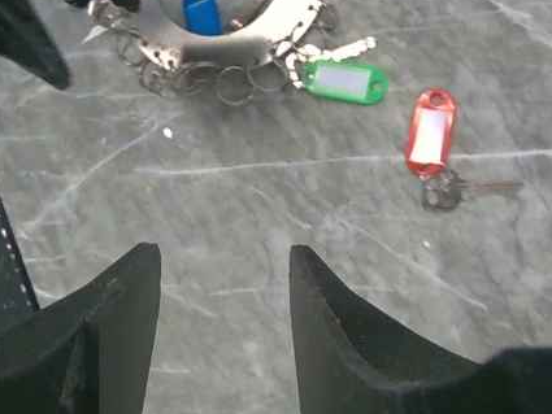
Q1. Is the red-tagged key seen at (433, 114) wider than 0.044m across? (yes/no)
A1. No.

Q2. In the image, should the small key seen at (448, 188) move up or down to reach the red-tagged key seen at (433, 114)?
A2. up

Q3. The small key seen at (448, 188) stays where it is. Does the blue-tagged key seen at (199, 4) need to be moved left or right to reach it?
A3. right

Q4. Down or up in the picture: which way must the blue-tagged key seen at (199, 4) go to end up at the small key seen at (448, 188)?
A4. down

Q5. Horizontal position check: is the blue-tagged key seen at (199, 4) right or left of the red-tagged key seen at (433, 114) in the image?
A5. left

